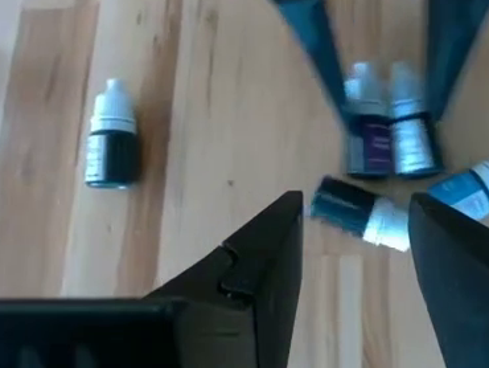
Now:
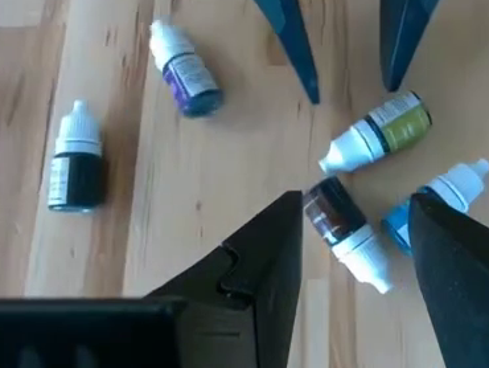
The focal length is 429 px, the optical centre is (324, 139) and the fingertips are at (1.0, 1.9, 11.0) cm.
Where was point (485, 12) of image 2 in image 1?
out of view
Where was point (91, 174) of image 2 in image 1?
[126, 151]
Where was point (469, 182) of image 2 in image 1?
out of view
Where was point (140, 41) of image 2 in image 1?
[171, 20]
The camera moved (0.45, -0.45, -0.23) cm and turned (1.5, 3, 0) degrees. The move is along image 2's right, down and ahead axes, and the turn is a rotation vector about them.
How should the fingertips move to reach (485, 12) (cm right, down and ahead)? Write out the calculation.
Match in image 1: out of view, so can't triangulate
Estimated depth ≈ 20.1 cm
Right of the camera = (x - centre x) · depth / focal length = (485 - 324) · 20.1 / 429 = 7.5 cm
Down from the camera = (y - centre y) · depth / focal length = (12 - 139) · 20.1 / 429 = -6.0 cm
Offset = (right, down, depth) - fingertips = (7.5, -6.0, 20.1) - (1.0, 1.9, 11.0) = (6.5, -7.9, 9.1) cm
If I closed now, would that point be between the fingertips? no
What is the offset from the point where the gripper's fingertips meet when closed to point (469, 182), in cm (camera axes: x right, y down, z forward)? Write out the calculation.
Match in image 1: out of view, so can't triangulate
Estimated depth ≈ 16.8 cm
Right of the camera = (x - centre x) · depth / focal length = (469 - 324) · 16.8 / 429 = 5.7 cm
Down from the camera = (y - centre y) · depth / focal length = (182 - 139) · 16.8 / 429 = 1.7 cm
Offset = (right, down, depth) - fingertips = (5.7, 1.7, 16.8) - (1.0, 1.9, 11.0) = (4.7, -0.2, 5.8) cm
If I closed now, would that point be between the fingertips? no
